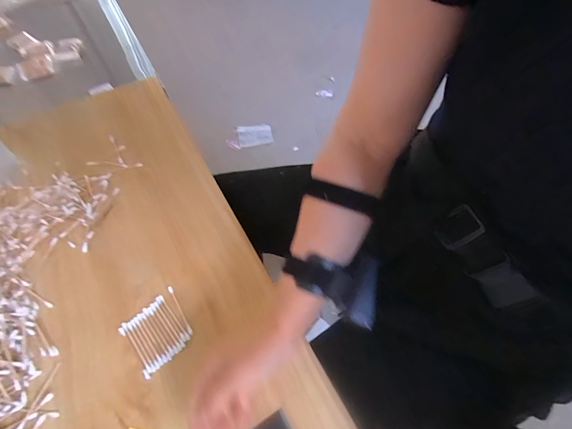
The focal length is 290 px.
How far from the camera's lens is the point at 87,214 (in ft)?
1.473

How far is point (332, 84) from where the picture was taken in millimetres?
1660

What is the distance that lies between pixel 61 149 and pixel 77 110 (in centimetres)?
9.5

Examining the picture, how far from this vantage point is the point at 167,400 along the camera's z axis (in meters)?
0.316

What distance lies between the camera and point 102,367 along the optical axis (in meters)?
0.333

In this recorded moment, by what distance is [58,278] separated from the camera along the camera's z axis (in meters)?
0.395

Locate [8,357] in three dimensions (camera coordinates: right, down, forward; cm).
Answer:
(-32.0, 16.4, 33.6)

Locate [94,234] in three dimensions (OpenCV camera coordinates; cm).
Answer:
(-28.4, 2.9, 43.3)

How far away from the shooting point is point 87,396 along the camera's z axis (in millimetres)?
319

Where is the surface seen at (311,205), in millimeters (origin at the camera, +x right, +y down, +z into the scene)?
(26, -10, 296)

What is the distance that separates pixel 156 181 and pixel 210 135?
0.909m

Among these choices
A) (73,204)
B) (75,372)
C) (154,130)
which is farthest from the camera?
(154,130)

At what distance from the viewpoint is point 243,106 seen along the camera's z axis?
1.343 meters

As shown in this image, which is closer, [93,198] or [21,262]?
[21,262]

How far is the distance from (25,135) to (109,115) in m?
0.158

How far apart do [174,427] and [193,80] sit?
1.105 m

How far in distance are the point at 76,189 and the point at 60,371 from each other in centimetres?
27.8

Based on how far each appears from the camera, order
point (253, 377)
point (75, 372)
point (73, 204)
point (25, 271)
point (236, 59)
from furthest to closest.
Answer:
point (236, 59) > point (73, 204) > point (25, 271) > point (75, 372) > point (253, 377)

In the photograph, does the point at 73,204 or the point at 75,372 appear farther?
the point at 73,204

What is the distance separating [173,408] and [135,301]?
0.449 feet

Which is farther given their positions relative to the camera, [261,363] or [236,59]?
[236,59]

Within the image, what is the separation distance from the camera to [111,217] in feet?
1.495

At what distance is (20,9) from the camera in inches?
37.97
